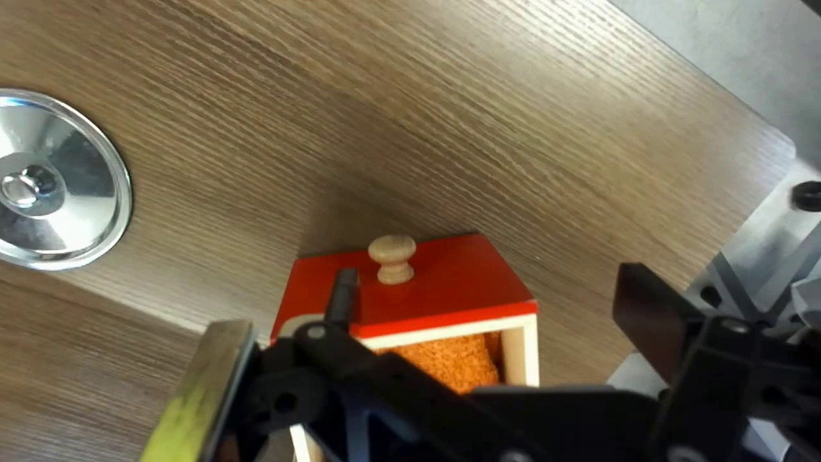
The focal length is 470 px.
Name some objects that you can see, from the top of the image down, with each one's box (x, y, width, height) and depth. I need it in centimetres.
silver metal pot lid: [0, 89, 132, 181]; 25.2 cm
red wooden drawer box: [271, 234, 268, 228]; 21.0 cm
orange sponge: [377, 334, 122, 59]; 21.7 cm

